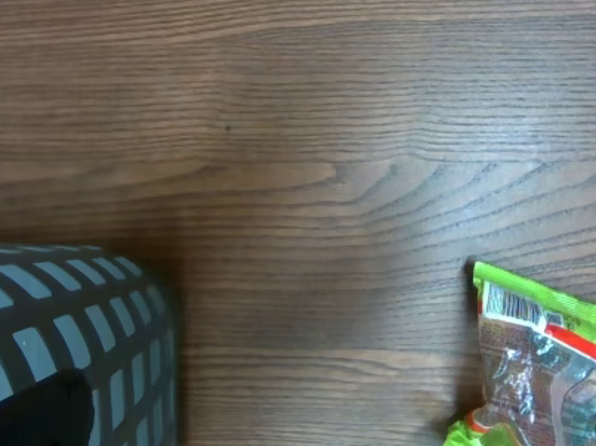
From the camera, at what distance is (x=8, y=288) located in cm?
17.7

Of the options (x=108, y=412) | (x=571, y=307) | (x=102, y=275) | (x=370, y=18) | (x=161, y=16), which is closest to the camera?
(x=108, y=412)

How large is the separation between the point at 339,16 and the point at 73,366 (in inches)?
9.72

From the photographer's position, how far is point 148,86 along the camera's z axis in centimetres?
32.8

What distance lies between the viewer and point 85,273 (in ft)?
0.750

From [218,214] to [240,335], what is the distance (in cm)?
8.4

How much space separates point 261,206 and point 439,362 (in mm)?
157

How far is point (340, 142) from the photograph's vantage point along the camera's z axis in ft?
1.019

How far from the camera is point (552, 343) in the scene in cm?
26.0

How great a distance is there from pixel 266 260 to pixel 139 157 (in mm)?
110

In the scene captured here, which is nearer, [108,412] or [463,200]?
[108,412]

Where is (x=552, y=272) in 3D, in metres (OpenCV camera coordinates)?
(0.163, 0.032, 0.295)

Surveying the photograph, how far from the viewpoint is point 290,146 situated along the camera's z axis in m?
0.316

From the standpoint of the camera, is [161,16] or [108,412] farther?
[161,16]

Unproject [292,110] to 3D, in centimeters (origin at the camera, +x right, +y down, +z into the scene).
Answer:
(-0.3, -7.3, 31.4)

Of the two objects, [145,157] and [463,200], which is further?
[145,157]

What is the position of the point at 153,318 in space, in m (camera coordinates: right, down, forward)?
(-0.077, 0.051, 0.263)

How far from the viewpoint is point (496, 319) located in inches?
10.50

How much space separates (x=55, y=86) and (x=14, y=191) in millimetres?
79

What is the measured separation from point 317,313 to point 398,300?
0.055 m

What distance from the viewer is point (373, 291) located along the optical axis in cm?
31.4

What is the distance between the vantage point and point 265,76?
1.035 ft

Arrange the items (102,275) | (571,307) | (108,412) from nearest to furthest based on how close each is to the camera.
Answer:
(108,412) → (102,275) → (571,307)
